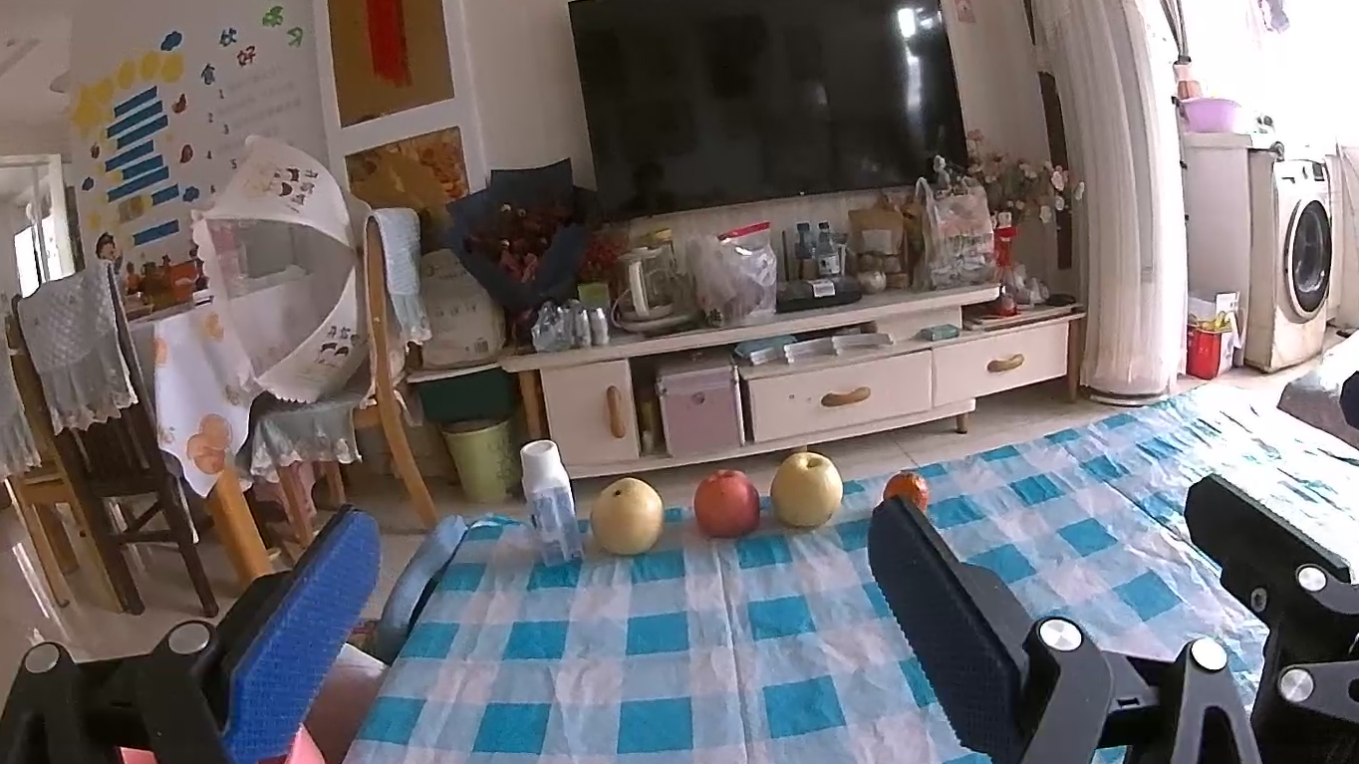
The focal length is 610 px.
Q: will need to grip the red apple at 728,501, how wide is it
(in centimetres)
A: 7.1 centimetres
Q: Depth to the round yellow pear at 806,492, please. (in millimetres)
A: 609 millimetres
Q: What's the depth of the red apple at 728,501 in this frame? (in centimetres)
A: 62.3 centimetres
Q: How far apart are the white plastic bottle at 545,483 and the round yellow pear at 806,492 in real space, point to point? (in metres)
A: 0.273 metres
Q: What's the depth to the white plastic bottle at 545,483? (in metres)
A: 0.615 metres
